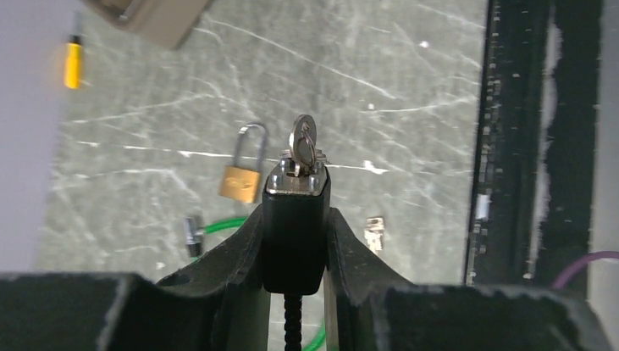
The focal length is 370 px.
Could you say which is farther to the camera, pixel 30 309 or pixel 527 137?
pixel 527 137

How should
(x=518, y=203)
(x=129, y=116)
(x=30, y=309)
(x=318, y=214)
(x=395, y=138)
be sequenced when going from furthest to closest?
(x=129, y=116), (x=395, y=138), (x=518, y=203), (x=318, y=214), (x=30, y=309)

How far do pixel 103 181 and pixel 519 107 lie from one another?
64.2 centimetres

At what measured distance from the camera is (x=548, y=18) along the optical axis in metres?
0.430

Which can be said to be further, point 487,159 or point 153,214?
point 153,214

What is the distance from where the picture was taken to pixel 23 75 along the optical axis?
24.22 inches

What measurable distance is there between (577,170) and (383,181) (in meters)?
0.219

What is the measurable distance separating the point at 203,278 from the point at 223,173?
476 millimetres

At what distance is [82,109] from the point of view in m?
0.664

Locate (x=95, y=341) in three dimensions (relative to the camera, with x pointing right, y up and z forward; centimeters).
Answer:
(-2.0, -1.6, 3.5)

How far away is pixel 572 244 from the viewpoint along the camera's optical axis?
396 mm

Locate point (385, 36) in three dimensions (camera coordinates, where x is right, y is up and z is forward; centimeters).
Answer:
(10.5, 19.0, 49.6)

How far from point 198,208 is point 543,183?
0.465m

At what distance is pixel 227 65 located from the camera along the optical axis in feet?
1.884

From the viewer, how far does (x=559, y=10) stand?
0.426m

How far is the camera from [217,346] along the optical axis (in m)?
0.065

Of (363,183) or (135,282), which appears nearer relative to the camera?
(135,282)

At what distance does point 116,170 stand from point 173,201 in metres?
0.130

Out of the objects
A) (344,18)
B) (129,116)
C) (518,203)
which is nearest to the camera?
(518,203)

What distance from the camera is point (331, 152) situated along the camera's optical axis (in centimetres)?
50.3

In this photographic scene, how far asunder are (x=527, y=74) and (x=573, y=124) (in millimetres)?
78

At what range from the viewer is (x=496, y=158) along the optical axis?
17.08 inches

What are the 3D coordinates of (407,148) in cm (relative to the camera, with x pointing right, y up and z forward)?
(12.8, 3.5, 47.1)
